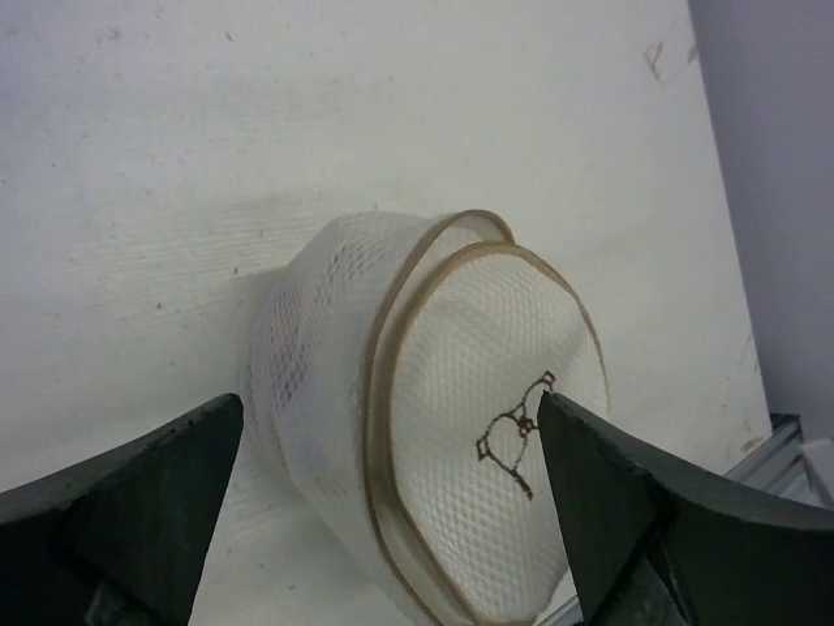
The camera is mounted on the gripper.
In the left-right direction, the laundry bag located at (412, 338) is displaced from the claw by 0.004 m right.
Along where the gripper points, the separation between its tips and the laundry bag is 0.036 m.
